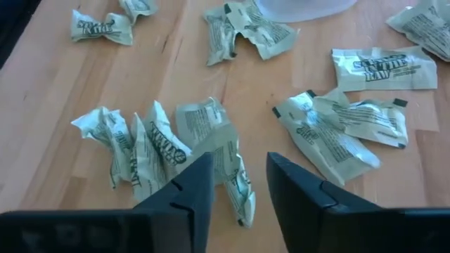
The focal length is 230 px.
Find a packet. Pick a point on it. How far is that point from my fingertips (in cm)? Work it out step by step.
Where the fingertips would meet: pixel (245, 164), depth ≈ 10.9 cm
Packet: pixel (374, 69), depth ≈ 15.0 cm
Ahead = object depth - fingertip depth = 15.0 - 10.9 = 4.1 cm
Right of the fingertips ≈ 8.9 cm
Down from the fingertips ≈ -5.6 cm
Distance = √(ahead² + right² + down²) = √(4.1² + 8.9² + (-5.6)²) = 11.3 cm
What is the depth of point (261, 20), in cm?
17.1
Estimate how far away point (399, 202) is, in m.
0.124
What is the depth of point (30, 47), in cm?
19.3
